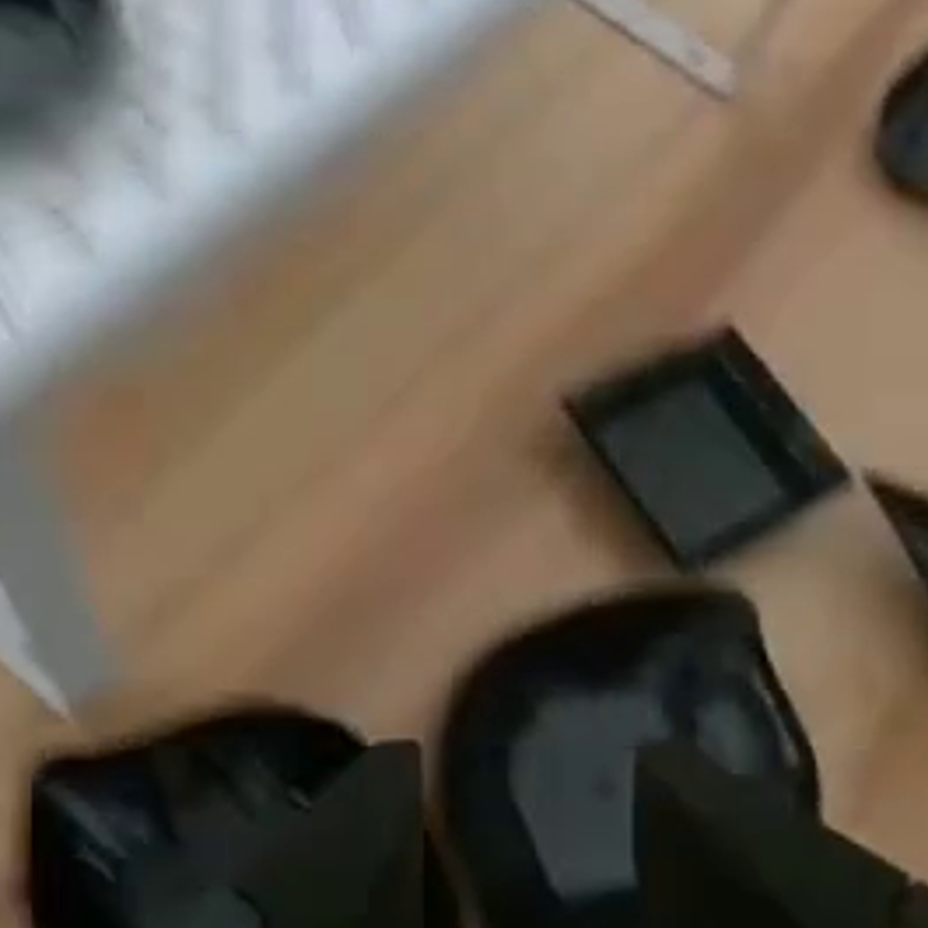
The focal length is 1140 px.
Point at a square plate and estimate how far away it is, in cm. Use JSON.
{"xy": [709, 446], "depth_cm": 32.5}
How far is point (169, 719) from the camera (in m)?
0.282
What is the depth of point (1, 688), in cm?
28.0
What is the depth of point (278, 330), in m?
0.335
